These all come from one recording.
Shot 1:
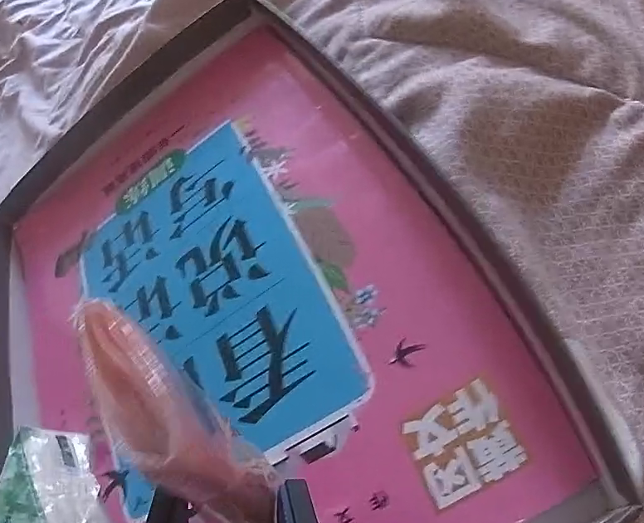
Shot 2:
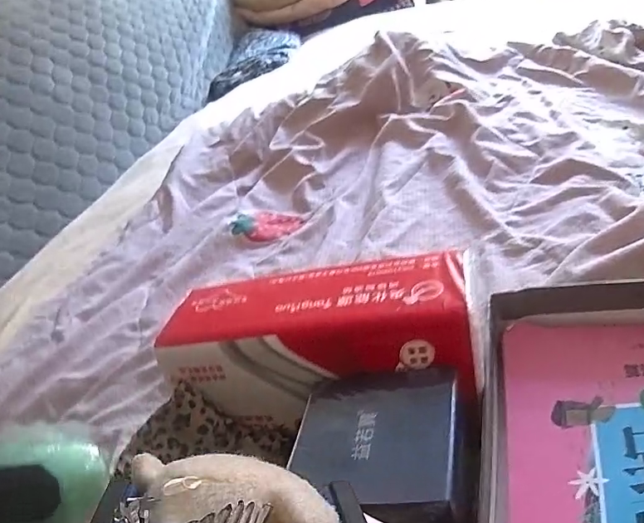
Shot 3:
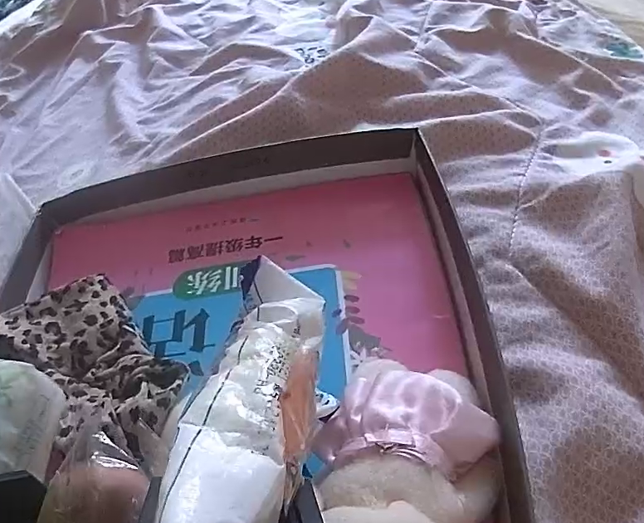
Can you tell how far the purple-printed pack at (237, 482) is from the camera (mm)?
The purple-printed pack at (237, 482) is at a depth of 84 millimeters.
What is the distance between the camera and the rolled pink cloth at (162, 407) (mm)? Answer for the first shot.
The distance between the lens and the rolled pink cloth at (162, 407) is 86 millimeters.
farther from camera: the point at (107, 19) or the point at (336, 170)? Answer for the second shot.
Measured from the camera, the farther of the point at (107, 19) and the point at (336, 170) is the point at (107, 19).
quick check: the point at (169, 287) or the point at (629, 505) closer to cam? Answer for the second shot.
When the point at (169, 287) and the point at (629, 505) are compared by distance to the camera, the closer is the point at (629, 505).
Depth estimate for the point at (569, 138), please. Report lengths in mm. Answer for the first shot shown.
The distance between the lens and the point at (569, 138) is 170 millimeters.
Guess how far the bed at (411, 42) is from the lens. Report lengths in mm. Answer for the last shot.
The distance from the camera to the bed at (411, 42) is 402 millimeters.
